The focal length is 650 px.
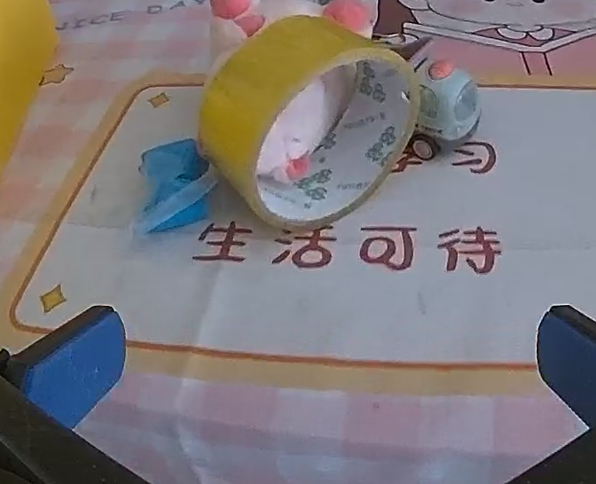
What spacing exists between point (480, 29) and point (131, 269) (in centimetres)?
27.1

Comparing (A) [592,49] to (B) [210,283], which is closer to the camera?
(B) [210,283]

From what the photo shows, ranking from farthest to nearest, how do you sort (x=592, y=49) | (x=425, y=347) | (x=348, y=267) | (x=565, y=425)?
(x=592, y=49) > (x=348, y=267) > (x=425, y=347) > (x=565, y=425)

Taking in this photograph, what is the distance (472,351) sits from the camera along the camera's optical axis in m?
0.243

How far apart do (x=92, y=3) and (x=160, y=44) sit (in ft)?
0.383

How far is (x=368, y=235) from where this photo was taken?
0.952 feet

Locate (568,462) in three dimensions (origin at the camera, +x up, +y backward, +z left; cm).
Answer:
(-2.5, -6.5, -2.9)

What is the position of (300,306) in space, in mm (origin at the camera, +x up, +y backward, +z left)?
(-26, -268, -1)

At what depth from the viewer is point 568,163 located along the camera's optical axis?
30.8 cm

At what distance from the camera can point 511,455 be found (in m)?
0.212

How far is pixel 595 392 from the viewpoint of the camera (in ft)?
0.341

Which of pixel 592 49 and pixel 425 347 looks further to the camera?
pixel 592 49

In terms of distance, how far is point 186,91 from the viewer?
1.277 ft

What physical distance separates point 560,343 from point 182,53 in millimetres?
360

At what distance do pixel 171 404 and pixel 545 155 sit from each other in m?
0.212

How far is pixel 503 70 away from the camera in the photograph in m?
0.371

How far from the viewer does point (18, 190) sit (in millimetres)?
340

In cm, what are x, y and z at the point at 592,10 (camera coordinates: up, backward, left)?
(15.9, -41.3, -20.8)

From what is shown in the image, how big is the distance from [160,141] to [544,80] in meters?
0.222

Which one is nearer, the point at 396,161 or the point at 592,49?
the point at 396,161

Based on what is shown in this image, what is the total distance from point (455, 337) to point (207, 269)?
0.109 metres

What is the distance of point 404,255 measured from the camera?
280mm

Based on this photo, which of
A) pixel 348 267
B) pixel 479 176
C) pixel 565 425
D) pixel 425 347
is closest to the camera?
pixel 565 425
